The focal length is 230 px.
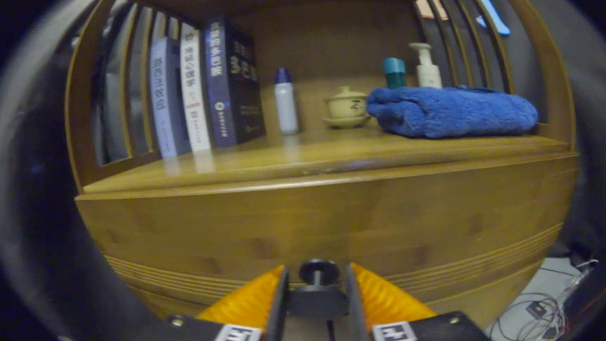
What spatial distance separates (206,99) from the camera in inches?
13.12

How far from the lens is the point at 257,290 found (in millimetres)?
106

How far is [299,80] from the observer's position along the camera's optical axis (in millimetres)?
458

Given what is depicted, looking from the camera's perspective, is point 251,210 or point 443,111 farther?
point 443,111

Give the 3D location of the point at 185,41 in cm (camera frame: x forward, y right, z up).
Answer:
(29.8, -21.0, 25.9)

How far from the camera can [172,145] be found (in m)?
0.328

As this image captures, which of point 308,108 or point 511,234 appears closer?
point 511,234

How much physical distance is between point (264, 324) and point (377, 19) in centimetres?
60.1

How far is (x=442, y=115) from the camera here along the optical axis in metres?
0.162

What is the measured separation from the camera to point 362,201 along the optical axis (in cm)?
13.0

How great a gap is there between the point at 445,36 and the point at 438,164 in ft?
1.261

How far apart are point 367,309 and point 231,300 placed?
65 millimetres

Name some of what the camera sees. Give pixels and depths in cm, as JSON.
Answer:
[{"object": "bench", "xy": [285, 165], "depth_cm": 14.5}, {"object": "folded blue towel", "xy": [450, 110], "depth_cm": 16.0}, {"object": "teal-capped bottle", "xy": [395, 73], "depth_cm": 35.6}, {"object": "pump bottle", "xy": [426, 66], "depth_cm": 34.9}, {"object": "small white bottle", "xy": [285, 101], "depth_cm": 38.0}, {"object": "lidded cup", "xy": [347, 106], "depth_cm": 35.6}]

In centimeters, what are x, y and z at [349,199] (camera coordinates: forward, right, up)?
(13.0, 2.7, -2.0)

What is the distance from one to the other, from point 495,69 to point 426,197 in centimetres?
28.5

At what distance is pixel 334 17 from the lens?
0.407m

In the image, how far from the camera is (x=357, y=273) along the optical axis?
0.123m

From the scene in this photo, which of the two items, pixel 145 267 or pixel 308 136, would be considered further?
pixel 308 136
